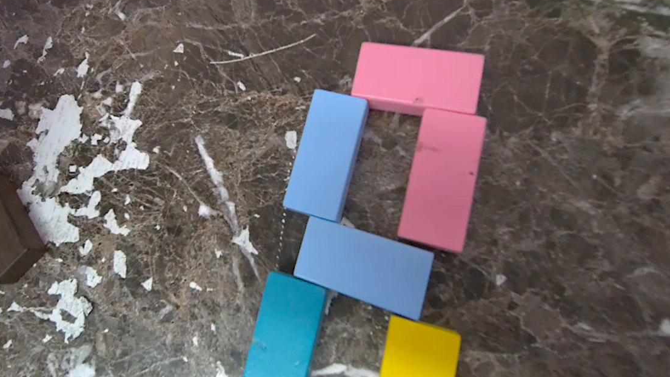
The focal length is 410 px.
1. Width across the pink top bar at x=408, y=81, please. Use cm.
~3.1 centimetres
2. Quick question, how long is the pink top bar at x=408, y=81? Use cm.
~6.0 centimetres
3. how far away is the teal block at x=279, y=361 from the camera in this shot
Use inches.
~7.6 inches
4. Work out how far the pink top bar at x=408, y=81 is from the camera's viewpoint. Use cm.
~20.4 centimetres
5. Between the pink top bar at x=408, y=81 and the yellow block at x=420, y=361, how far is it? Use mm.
~122 millimetres
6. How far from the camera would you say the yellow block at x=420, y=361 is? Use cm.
~17.9 centimetres
